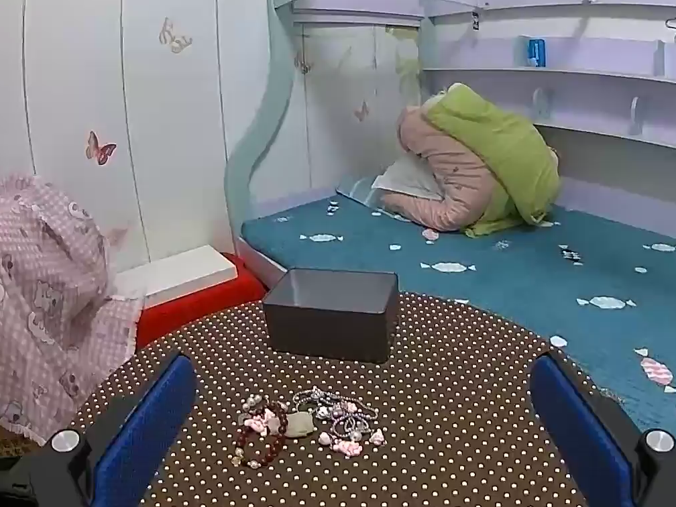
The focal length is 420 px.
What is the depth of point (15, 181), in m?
1.023
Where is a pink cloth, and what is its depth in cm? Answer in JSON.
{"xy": [19, 259], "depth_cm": 69.2}
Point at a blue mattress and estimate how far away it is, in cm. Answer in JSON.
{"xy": [633, 296], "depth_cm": 99.5}
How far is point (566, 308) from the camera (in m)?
0.991
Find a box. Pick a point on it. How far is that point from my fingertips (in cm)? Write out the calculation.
Where the fingertips would meet: at (366, 352), depth ≈ 12.9 cm
Box: at (328, 314), depth ≈ 43.9 cm
Forward = object depth - fingertip depth = 43.9 - 12.9 = 31.0 cm
Right of the fingertips ≈ -3.8 cm
Down from the fingertips ≈ 4.5 cm
Distance = sqrt(forward^2 + right^2 + down^2) = sqrt(31.0^2 + (-3.8)^2 + 4.5^2) = 31.6 cm
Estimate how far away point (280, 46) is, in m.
1.608
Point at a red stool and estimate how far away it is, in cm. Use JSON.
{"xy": [212, 299], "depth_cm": 137.5}
